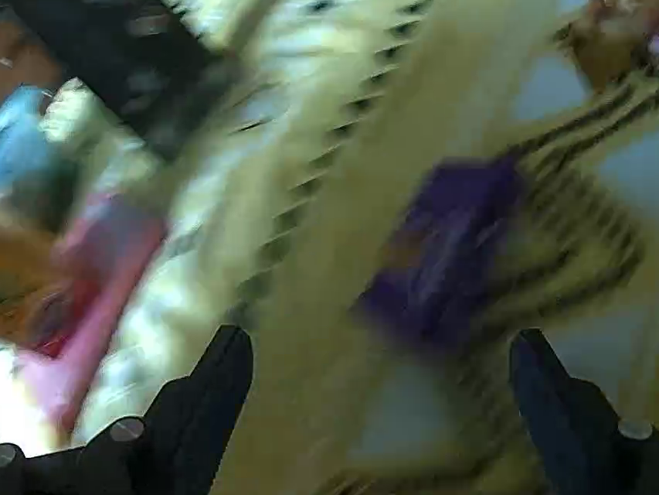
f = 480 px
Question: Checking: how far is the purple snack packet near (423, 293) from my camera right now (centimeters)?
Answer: I'd estimate 16.8 cm.

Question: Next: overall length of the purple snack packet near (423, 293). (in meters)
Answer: close to 0.078 m

